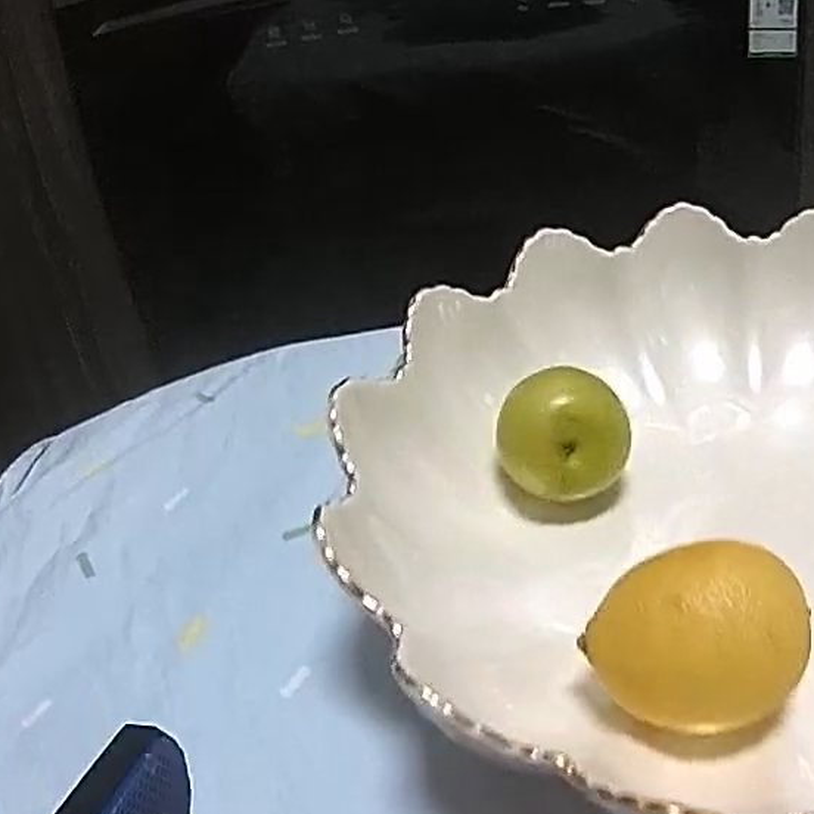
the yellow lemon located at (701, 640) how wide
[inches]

2.3 inches

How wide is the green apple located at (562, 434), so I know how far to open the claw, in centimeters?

4.7 centimeters

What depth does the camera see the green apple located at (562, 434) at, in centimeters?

31.2 centimeters

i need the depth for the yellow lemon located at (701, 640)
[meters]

0.228 meters

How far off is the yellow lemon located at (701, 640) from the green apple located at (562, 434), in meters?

0.107 meters

